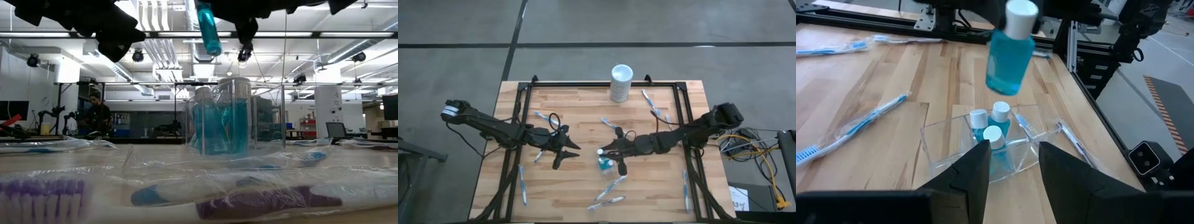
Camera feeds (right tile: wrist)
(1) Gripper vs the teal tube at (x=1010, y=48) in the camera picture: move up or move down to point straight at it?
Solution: Up
